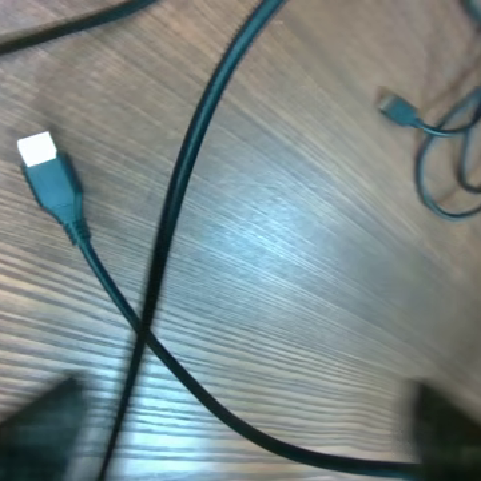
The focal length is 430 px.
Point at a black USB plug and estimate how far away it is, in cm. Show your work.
Position in the image: (48, 171)
Edge pixels: (32, 135), (81, 242)
Apparent size = sqrt((81 - 32)^2 + (242 - 135)^2) = 118 px
Physical size: about 5.6 cm
Distance = focal length * physical size / apparent size = 430 * 5.6 / 118 = 20.4 cm
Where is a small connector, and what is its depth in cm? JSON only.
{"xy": [400, 111], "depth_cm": 31.2}
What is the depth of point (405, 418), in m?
0.535
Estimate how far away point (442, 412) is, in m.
0.091
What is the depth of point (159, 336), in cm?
27.7
